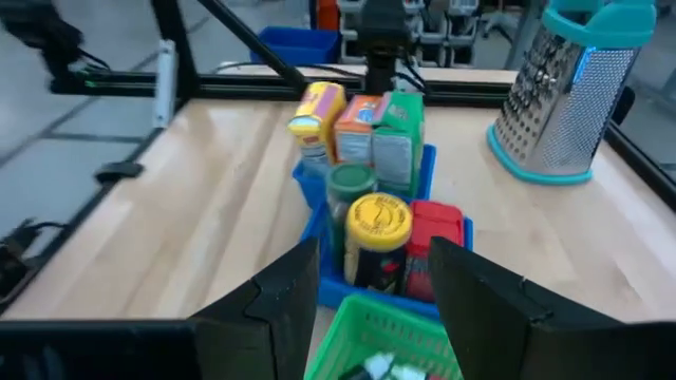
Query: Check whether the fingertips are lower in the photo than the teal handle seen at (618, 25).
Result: Yes.
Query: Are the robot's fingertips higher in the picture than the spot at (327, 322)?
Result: Yes.
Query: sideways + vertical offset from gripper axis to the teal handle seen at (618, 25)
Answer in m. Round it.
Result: It's 0.28 m right and 0.10 m up.
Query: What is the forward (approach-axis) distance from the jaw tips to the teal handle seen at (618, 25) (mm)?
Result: 292 mm along the approach axis.
